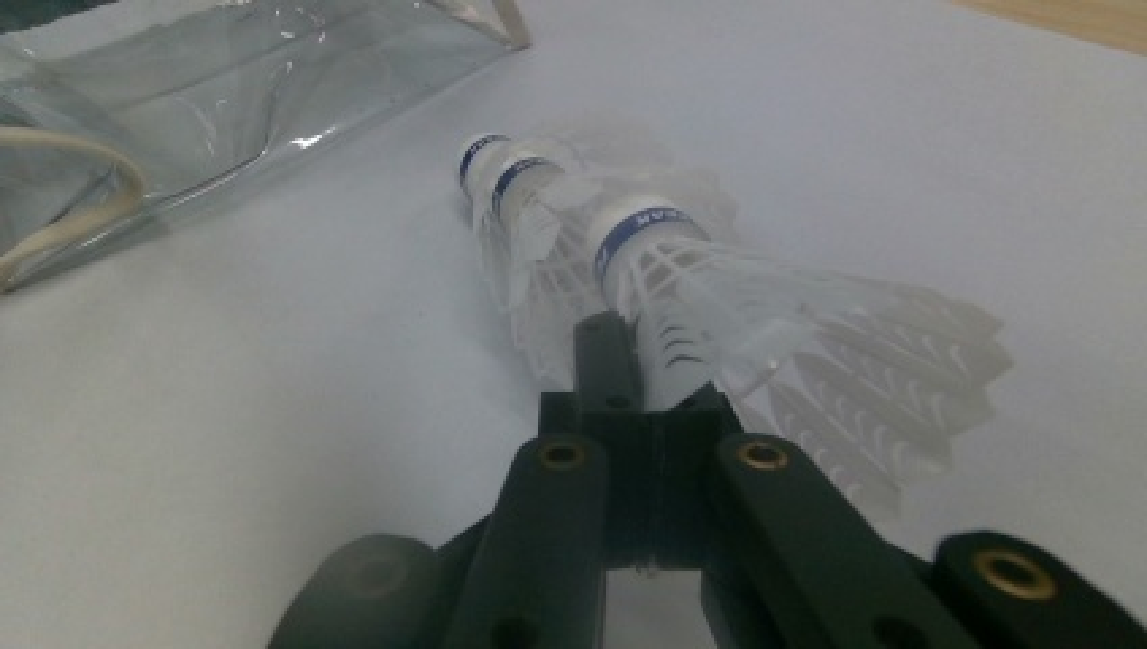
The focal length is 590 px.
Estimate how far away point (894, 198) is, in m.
0.193
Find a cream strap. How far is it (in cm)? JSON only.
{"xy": [93, 220], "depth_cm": 21.8}
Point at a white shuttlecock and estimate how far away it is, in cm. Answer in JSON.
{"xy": [853, 361], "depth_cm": 11.6}
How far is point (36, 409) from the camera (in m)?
0.180
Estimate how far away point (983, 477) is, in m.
0.131
